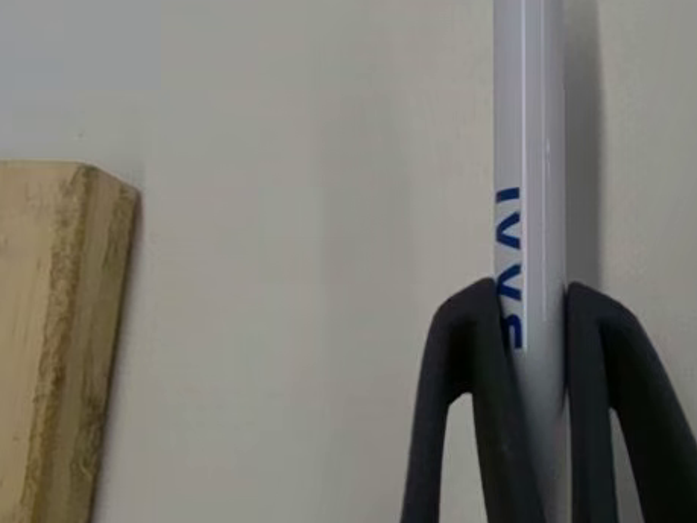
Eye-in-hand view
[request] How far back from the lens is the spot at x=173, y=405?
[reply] approximately 15.7 centimeters
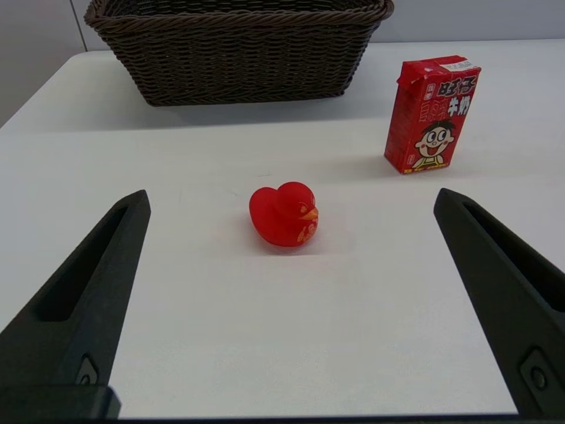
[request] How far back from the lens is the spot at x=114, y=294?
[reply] approximately 8.6 centimeters
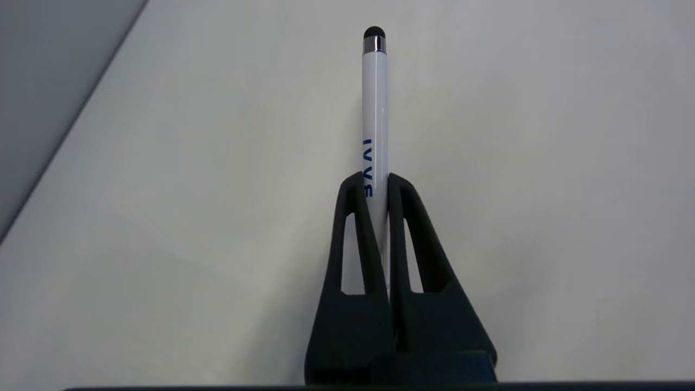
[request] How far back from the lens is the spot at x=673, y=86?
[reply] approximately 16.5 centimeters
